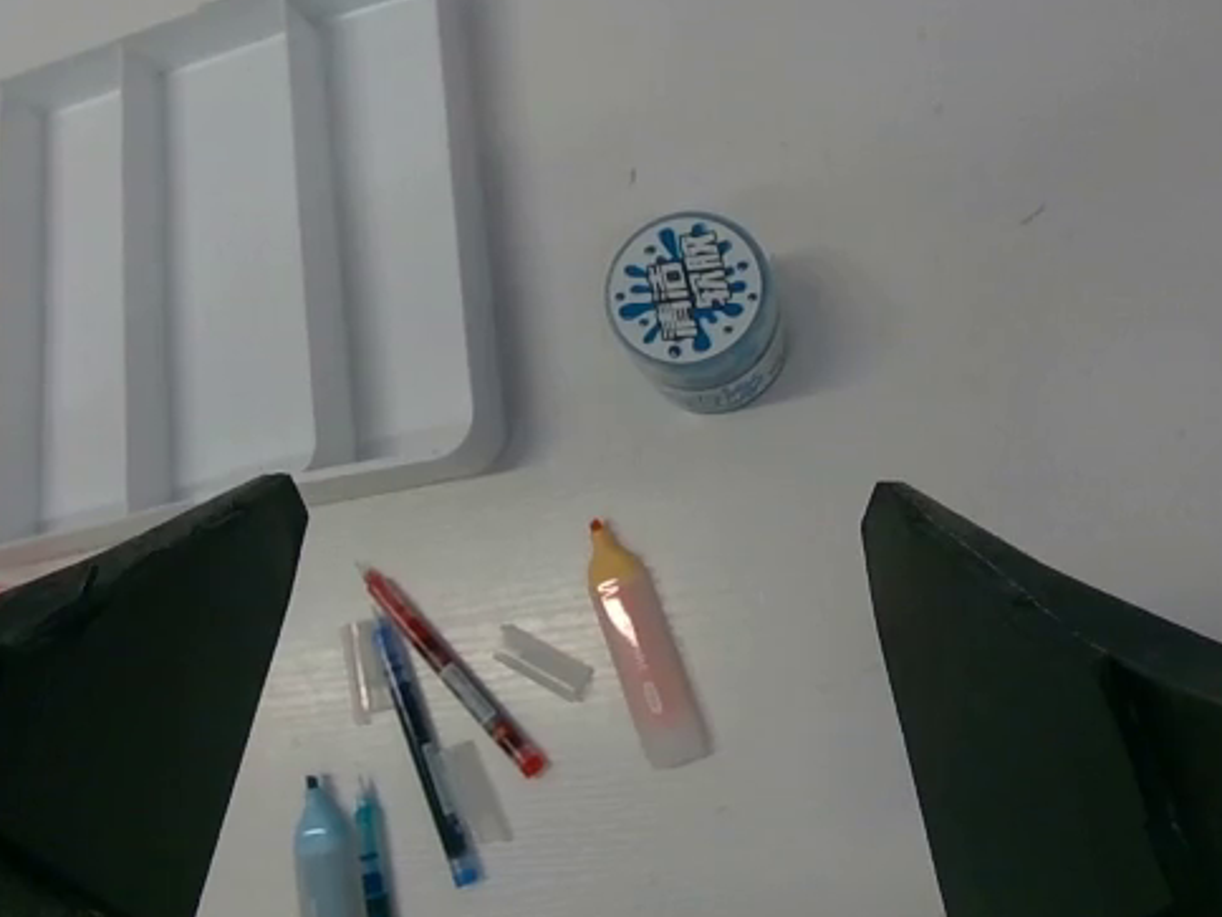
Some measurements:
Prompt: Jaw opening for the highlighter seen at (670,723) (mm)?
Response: It's about 26 mm across.

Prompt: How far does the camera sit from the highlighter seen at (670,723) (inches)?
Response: About 15.6 in.

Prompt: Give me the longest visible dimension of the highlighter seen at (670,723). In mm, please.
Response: Maybe 104 mm.

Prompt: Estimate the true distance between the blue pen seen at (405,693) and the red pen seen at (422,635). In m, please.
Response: It comes to 0.026 m.

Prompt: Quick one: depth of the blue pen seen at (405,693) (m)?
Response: It's about 0.428 m away.

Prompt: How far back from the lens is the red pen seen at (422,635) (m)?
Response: Somewhere near 0.431 m.

